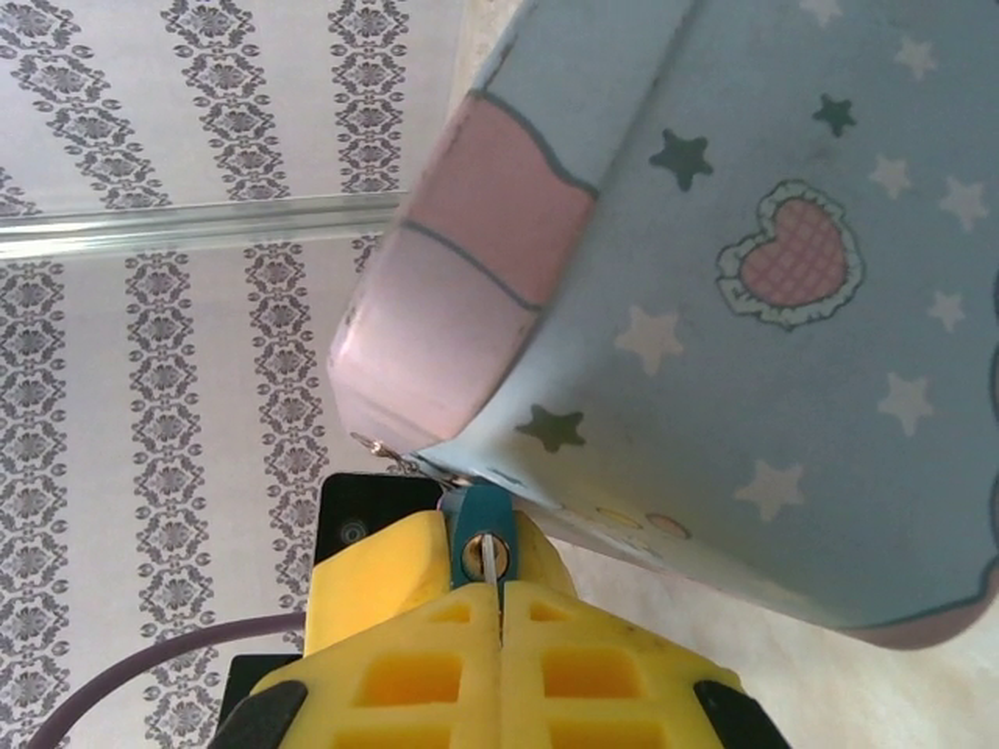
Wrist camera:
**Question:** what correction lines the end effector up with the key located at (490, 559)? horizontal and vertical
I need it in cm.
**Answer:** left 0.2 / up 0.1

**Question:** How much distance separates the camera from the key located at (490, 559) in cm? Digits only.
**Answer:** 10.2

